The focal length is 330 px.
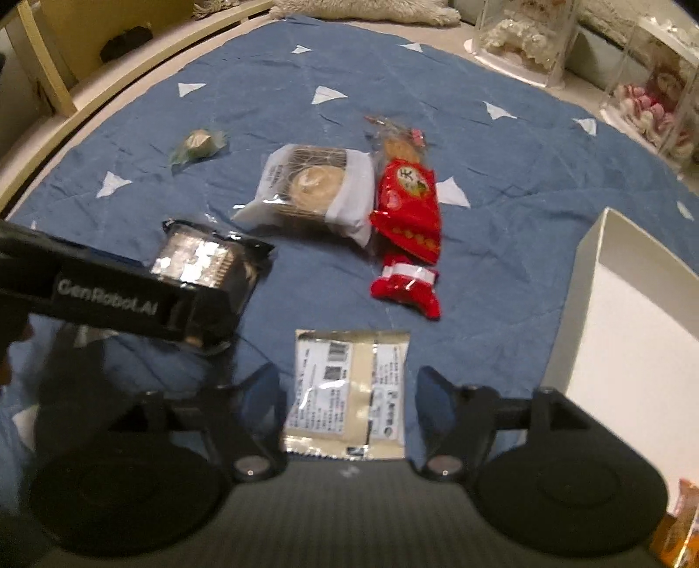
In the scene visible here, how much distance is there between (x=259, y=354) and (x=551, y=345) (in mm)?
177

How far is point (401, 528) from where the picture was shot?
0.134 feet

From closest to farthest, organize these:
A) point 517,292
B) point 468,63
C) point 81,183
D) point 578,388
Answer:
point 578,388 → point 517,292 → point 81,183 → point 468,63

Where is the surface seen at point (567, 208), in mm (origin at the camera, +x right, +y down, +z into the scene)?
(179, -72, 217)

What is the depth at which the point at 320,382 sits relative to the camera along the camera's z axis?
16.5cm

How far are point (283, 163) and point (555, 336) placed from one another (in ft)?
0.697

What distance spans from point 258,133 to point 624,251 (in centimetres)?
31.2

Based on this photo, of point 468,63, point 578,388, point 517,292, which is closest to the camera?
point 578,388

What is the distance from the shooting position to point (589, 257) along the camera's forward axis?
0.556 ft

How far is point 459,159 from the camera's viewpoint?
246 millimetres

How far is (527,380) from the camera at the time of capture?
165 millimetres

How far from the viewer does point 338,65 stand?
306mm

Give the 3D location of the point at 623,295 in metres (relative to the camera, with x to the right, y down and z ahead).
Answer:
(0.210, 0.000, 0.184)

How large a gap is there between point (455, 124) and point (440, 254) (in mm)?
154

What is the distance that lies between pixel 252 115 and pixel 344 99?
89 millimetres

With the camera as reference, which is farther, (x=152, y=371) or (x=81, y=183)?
(x=81, y=183)

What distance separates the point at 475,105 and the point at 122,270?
1.134ft

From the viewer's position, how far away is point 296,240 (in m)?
0.207

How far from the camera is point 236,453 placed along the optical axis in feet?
0.195

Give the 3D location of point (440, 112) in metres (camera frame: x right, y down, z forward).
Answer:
(0.089, -0.180, 0.275)

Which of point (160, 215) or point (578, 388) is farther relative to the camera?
point (160, 215)

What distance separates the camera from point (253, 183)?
223mm

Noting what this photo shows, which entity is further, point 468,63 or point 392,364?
point 468,63
